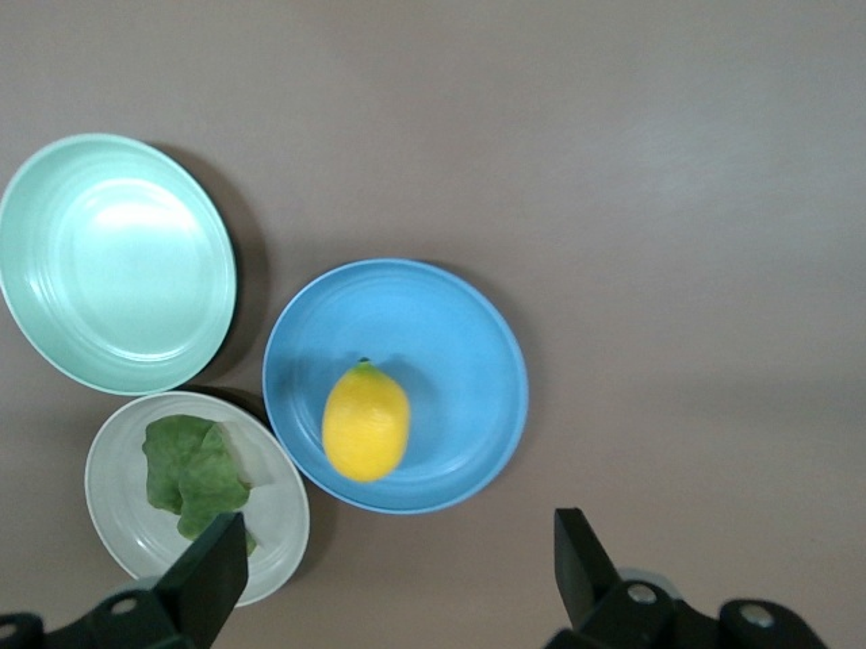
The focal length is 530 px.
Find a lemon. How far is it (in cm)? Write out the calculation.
Location: (366, 422)
Opposite edges: (330, 460), (401, 389)
Apparent span = √((401 − 330)² + (460 − 389)²) = 100 px
Actual span ≈ 6.9 cm
Depth = focal length × actual span ÷ apparent span = 530 × 6.9 ÷ 100 = 36.6 cm
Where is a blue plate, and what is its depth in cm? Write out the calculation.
Location: (403, 314)
Opposite edges: (264, 386), (527, 386)
Apparent span = 527 − 264 = 263 px
Actual span ≈ 19.9 cm
Depth = focal length × actual span ÷ apparent span = 530 × 19.9 ÷ 263 = 40.1 cm
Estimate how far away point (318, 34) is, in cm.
36.3
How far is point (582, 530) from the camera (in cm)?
13.3
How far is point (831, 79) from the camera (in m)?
0.326
